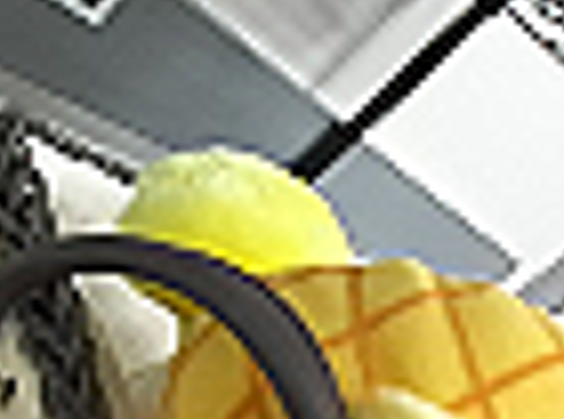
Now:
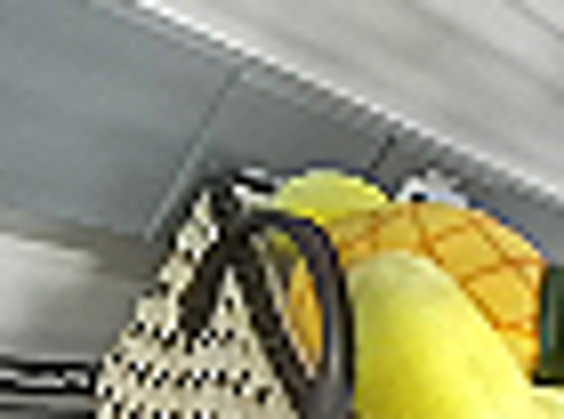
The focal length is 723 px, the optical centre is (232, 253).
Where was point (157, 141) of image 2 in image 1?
out of view
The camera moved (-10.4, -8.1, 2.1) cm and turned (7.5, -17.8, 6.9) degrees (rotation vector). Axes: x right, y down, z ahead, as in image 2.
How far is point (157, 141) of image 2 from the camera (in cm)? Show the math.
In image 1: out of view, so can't triangulate
Depth: about 40.8 cm
